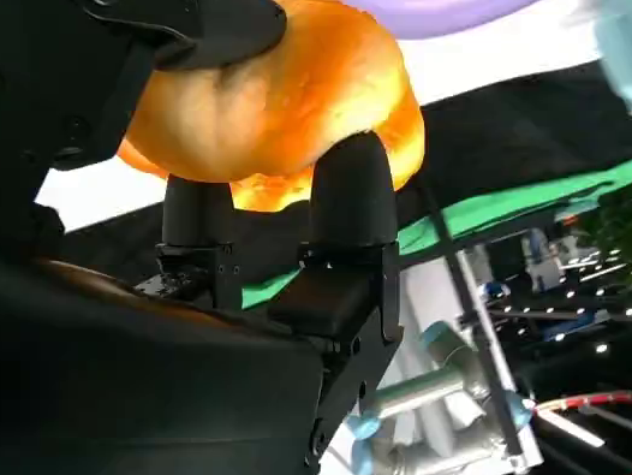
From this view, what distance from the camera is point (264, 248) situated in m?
0.793

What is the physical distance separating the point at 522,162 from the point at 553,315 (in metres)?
4.719

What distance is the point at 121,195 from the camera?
0.447 meters

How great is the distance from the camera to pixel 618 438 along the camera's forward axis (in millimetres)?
4343

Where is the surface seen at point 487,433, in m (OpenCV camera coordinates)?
(0.582, 0.667, 1.586)

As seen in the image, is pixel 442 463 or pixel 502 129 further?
pixel 442 463

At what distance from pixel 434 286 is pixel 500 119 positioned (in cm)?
97.4

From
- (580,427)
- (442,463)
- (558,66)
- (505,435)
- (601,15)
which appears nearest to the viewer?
(601,15)

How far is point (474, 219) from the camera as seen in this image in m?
0.922

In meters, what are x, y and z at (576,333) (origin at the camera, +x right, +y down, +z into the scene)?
(2.686, 0.995, 4.776)

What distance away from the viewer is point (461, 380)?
1.317 meters

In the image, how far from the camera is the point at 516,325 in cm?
495.3

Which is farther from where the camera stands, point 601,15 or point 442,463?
point 442,463

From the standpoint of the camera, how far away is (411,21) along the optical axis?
0.900 feet

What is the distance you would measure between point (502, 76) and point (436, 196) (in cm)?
33.2

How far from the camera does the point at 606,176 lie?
86.9cm

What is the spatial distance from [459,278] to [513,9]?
1.768 ft

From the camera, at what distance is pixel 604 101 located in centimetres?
81.2

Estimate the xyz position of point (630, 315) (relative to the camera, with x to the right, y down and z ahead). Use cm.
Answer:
(307.3, 76.7, 449.6)

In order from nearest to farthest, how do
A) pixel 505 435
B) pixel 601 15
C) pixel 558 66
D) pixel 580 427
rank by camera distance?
1. pixel 601 15
2. pixel 558 66
3. pixel 505 435
4. pixel 580 427

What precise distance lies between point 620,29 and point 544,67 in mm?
155

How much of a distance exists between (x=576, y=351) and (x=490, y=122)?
479.1 centimetres
